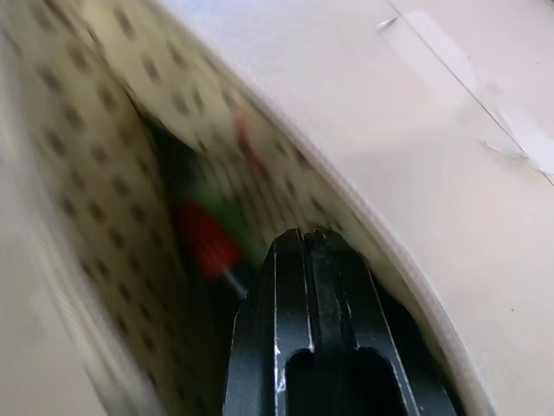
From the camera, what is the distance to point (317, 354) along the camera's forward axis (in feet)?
0.19

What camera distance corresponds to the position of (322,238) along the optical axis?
0.08 m

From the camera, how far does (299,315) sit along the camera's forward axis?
0.06 meters

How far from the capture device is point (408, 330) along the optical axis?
0.06 m

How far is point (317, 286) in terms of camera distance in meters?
0.07

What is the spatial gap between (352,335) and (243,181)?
67 mm

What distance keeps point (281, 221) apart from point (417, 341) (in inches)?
2.11

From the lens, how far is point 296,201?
0.301ft

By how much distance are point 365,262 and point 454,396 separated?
27 mm

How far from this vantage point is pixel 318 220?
8.8cm

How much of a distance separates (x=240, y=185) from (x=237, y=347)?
0.07m

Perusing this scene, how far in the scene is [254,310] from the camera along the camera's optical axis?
6.4cm

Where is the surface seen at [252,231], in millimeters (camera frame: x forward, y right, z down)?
(123, -7, 9)

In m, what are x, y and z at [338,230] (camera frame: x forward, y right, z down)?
(0.082, 0.016, 0.006)

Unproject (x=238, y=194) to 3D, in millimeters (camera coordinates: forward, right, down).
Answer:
(120, -12, -5)

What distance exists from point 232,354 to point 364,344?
22 millimetres

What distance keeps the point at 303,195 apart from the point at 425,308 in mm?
40

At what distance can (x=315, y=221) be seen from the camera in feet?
0.29
